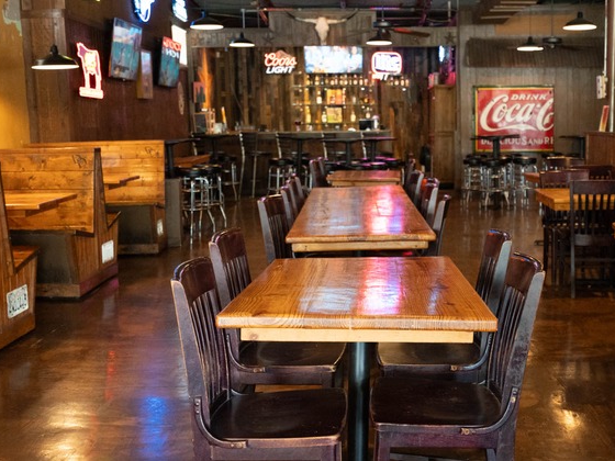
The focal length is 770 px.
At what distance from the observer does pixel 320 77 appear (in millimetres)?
16429

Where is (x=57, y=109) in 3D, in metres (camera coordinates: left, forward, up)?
(2.63, 8.25, 1.28)

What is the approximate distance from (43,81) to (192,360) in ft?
22.1

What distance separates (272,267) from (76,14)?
6.56 meters

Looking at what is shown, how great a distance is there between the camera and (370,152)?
13851mm

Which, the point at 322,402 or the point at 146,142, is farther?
the point at 146,142

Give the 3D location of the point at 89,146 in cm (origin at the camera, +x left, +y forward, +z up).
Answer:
(215, 772, 83)

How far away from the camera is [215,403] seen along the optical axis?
242 cm

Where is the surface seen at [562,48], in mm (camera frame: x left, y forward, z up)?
(-4588, 13623, 3268)

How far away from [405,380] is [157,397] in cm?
173

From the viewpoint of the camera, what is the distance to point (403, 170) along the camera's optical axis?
1091cm

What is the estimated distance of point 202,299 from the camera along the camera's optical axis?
2.44 meters

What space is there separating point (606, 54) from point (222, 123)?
7854mm

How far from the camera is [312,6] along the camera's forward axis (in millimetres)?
16007

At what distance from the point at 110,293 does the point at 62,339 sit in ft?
4.23

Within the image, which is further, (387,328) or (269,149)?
(269,149)

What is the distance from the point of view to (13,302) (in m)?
4.99

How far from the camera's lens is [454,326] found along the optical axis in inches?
82.7

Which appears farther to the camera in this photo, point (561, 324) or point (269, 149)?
point (269, 149)

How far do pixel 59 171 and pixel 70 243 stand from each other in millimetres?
618

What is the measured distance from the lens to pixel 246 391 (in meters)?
2.82

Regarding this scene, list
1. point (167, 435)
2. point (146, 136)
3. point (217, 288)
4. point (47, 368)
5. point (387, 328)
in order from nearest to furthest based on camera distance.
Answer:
point (387, 328) < point (217, 288) < point (167, 435) < point (47, 368) < point (146, 136)

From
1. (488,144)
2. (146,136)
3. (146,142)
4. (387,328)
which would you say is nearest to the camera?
(387,328)
